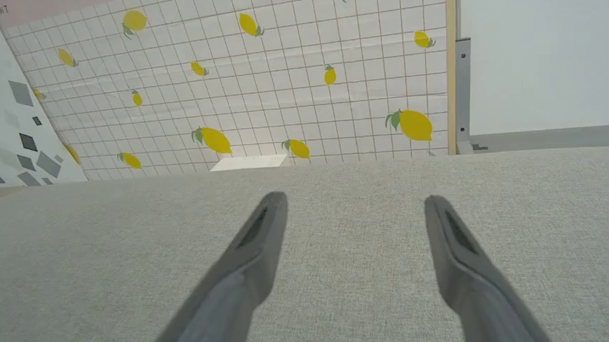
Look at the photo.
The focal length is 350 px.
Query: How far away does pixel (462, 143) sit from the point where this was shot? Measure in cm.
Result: 99.8 centimetres or so.
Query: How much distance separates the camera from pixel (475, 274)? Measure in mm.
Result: I'd estimate 75 millimetres.
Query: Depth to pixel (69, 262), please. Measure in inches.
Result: I'd estimate 14.2 inches.
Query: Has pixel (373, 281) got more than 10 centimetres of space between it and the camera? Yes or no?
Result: yes
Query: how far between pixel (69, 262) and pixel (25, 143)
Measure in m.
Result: Around 1.229 metres.
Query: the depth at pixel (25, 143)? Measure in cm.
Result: Its depth is about 131.5 centimetres.
